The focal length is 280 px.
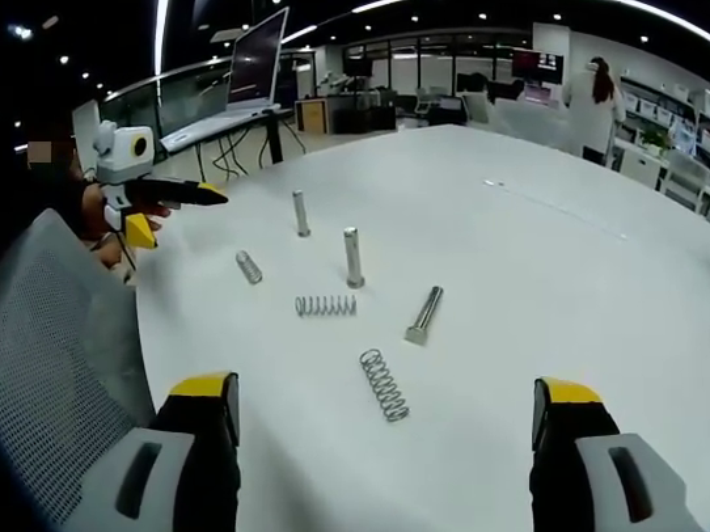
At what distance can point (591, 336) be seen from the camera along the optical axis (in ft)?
0.577

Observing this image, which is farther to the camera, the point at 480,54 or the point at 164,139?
the point at 480,54

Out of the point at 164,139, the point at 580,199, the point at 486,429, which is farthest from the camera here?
the point at 164,139

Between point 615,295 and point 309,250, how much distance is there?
0.363 meters

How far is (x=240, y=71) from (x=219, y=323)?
2.373 feet

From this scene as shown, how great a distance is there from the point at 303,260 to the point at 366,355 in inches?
5.73

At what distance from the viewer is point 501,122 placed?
0.997 metres

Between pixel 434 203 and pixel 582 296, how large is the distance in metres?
0.252

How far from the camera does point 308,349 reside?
211 mm

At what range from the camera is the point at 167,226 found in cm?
43.8

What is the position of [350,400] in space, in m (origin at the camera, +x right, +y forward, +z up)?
(-0.005, 0.173, -0.091)

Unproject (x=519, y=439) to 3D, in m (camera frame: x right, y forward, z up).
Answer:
(0.102, 0.129, -0.113)

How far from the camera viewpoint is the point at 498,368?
0.176 m

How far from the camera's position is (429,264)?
0.932ft

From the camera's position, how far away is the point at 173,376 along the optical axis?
189 mm

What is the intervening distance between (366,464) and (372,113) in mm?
5638

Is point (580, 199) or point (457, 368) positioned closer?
point (457, 368)

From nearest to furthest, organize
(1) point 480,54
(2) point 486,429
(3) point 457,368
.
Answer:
(2) point 486,429 < (3) point 457,368 < (1) point 480,54

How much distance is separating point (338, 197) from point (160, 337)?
335mm

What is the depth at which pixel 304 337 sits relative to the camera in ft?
0.725

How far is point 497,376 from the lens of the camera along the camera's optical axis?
0.170m

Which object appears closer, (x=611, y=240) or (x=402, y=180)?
(x=611, y=240)

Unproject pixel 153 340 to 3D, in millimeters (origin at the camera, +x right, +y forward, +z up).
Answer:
(-207, 222, -76)
